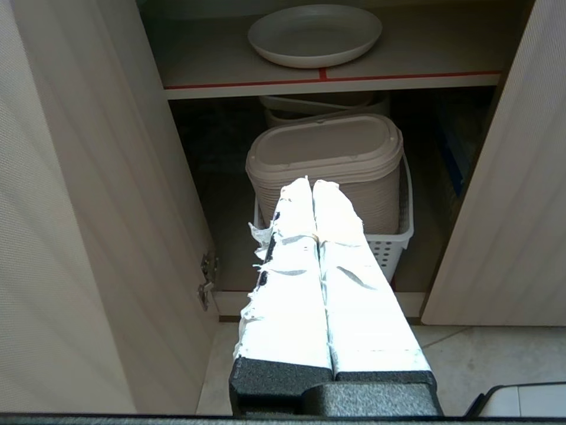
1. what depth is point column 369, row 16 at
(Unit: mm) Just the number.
596
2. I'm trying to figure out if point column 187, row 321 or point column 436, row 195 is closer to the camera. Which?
point column 187, row 321
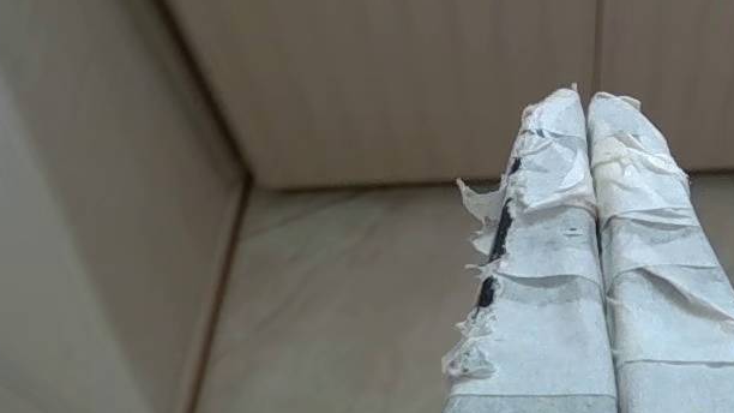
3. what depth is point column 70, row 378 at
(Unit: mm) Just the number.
706
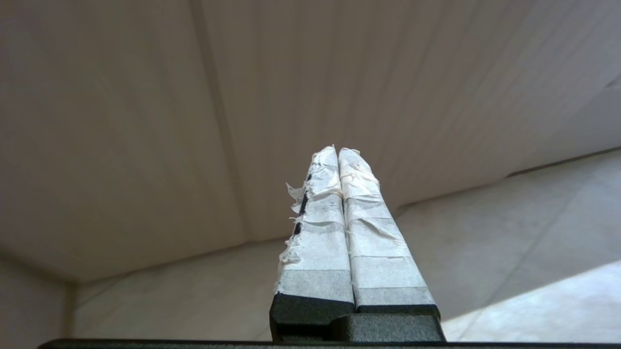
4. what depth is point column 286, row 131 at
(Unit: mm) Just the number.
518
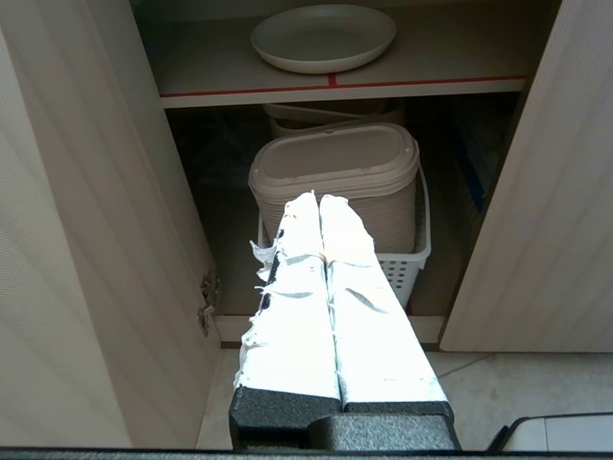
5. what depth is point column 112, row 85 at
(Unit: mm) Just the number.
399
